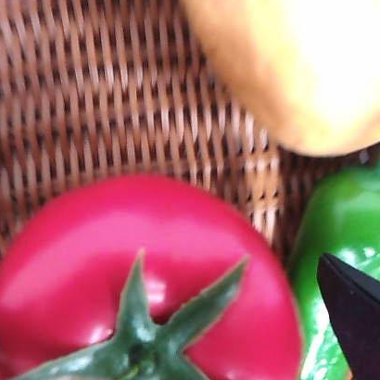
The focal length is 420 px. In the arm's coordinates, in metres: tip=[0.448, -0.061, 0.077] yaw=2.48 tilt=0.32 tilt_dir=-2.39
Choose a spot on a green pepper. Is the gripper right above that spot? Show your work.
Green pepper: pixel (349, 248)
Where the gripper would land: (167, 267)
Gap right in the picture ≈ 0.058 m
Gap up in the picture ≈ 0.002 m
Picture right, in the arm's axes = (cos(yaw), sin(yaw)) = (cos(2.48), sin(2.48)) = (-0.789, 0.614)
Picture up, in the arm's axes = (-sin(yaw), cos(yaw)) = (-0.614, -0.789)
Move = gap right × picture right + gap up × picture up = 0.058 × (-0.789, 0.614) + 0.002 × (-0.614, -0.789) = (-0.047, 0.034) m
Goal = tip + move = (0.448, -0.061) + (-0.047, 0.034) = (0.401, -0.027) m
Distance to move = √((-0.047)² + 0.034²) = 0.058 m
Lined up (within 0.02 m)? 0.058 ≥ 0.02, so no
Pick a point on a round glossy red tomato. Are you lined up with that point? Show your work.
Round glossy red tomato: pixel (138, 290)
Where the gripper would land: (167, 267)
Gap right in the picture ≈ -0.008 m
Gap up in the picture ≈ 0.004 m
Picture right, in the arm's axes = (cos(yaw), sin(yaw)) = (cos(2.48), sin(2.48)) = (-0.789, 0.614)
Picture up, in the arm's axes = (-sin(yaw), cos(yaw)) = (-0.614, -0.789)
Move = gap right × picture right + gap up × picture up = -0.008 × (-0.789, 0.614) + 0.004 × (-0.614, -0.789) = (0.004, -0.008) m
Goal = tip + move = (0.448, -0.061) + (0.004, -0.008) = (0.452, -0.069) m
Distance to move = √(0.004² + (-0.008)²) = 0.009 m
Lined up (within 0.02 m)? 0.009 < 0.02, so yes
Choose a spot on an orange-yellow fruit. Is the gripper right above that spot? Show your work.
Orange-yellow fruit: pixel (315, 37)
Where the gripper would land: (167, 267)
Gap right in the picture ≈ 0.035 m
Gap up in the picture ≈ 0.062 m
Picture right, in the arm's axes = (cos(yaw), sin(yaw)) = (cos(2.48), sin(2.48)) = (-0.789, 0.614)
Picture up, in the arm's axes = (-sin(yaw), cos(yaw)) = (-0.614, -0.789)
Move = gap right × picture right + gap up × picture up = 0.035 × (-0.789, 0.614) + 0.062 × (-0.614, -0.789) = (-0.066, -0.027) m
Goal = tip + move = (0.448, -0.061) + (-0.066, -0.027) = (0.382, -0.088) m
Distance to move = √((-0.066)² + (-0.027)²) = 0.071 m
Lined up (within 0.02 m)? 0.071 ≥ 0.02, so no
